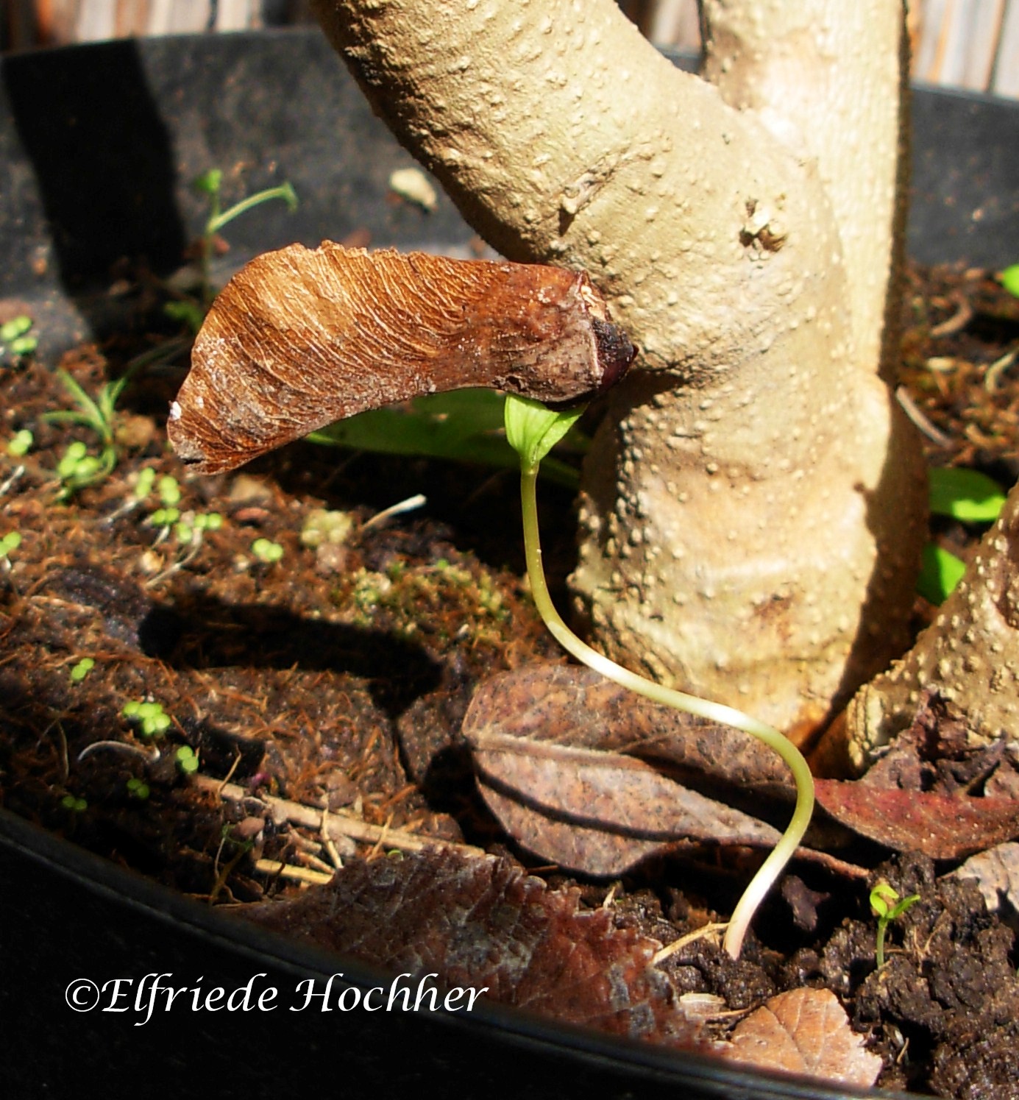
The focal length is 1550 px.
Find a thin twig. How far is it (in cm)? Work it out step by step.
Location: (333, 822)
Opposite edges: (195, 782), (483, 855)
Span in pixels = √((483 − 195)² + (855 − 782)²) = 297 px
Physical span ≈ 2.5 cm
Depth = focal length × physical span ÷ span in pixels = 1550 × 2.5 ÷ 297 = 13.0 cm
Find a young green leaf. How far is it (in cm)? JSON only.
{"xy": [536, 428], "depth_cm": 11.0}
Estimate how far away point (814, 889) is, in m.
0.123
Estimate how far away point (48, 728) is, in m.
0.127
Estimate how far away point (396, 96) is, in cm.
10.6
